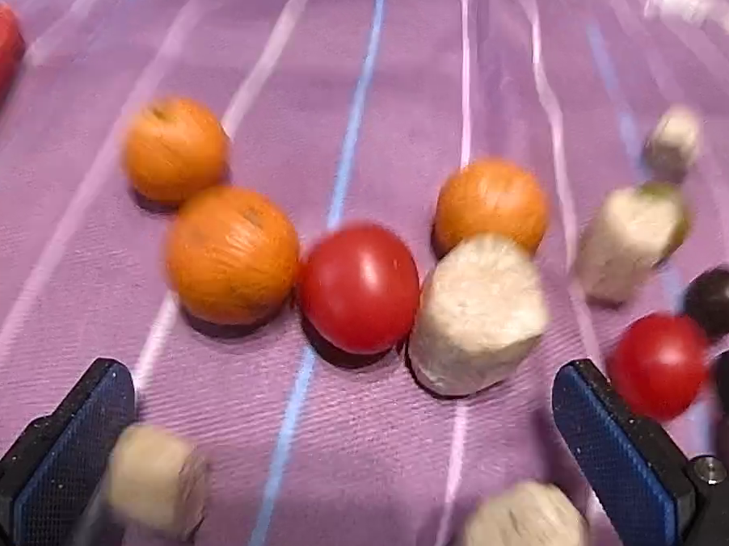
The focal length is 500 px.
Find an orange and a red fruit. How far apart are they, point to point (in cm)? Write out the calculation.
Orange: pixel (232, 245), depth ≈ 11.6 cm
Red fruit: pixel (659, 369), depth ≈ 10.5 cm
Offset in the image plane ≈ 11.2 cm
Depth offset = 11.6 - 10.5 = 1.1 cm
Total distance = √(offset in the image plane² + depth offset²) = √(11.2² + 1.1²) = 11.3 cm
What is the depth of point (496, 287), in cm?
11.6
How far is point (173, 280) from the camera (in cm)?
11.8
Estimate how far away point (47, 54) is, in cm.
20.7
